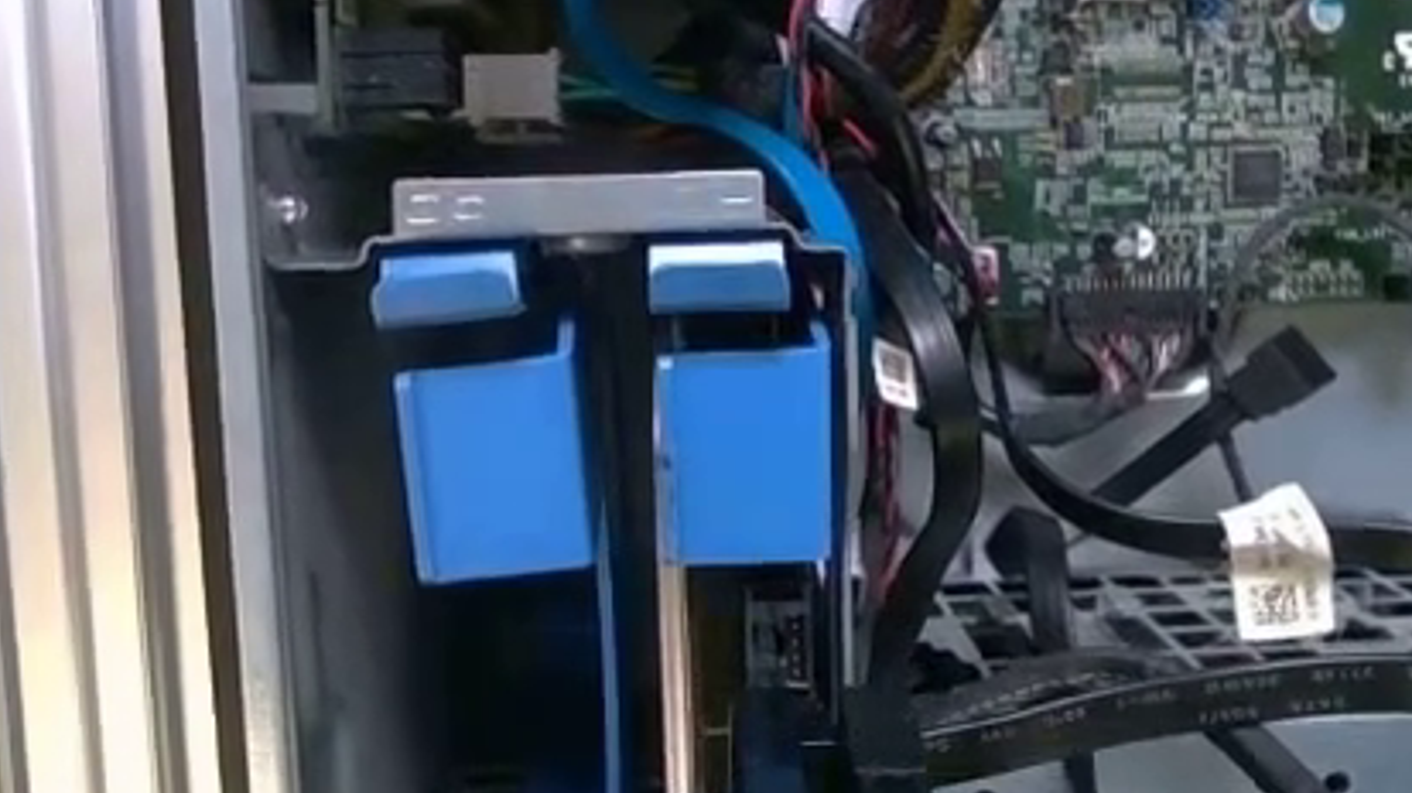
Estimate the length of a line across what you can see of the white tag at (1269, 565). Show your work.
Real size ≈ 1.5 cm
Edges: (1230, 572), (1331, 556)
Size in pixels = √((1331 − 1230)² + (572 − 556)²) = 102 px
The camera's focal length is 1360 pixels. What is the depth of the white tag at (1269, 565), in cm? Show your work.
Distance from the camera = focal length × real size / size in pixels = 1360 × 1.5 / 102 = 20.0 cm
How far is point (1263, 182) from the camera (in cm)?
29.6
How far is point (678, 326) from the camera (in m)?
0.162
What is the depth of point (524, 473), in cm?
16.3
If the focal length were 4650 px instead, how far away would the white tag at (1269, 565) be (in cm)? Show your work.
Distance from the camera = focal length × real size / size in pixels = 4650 × 1.5 / 102 = 68.4 cm
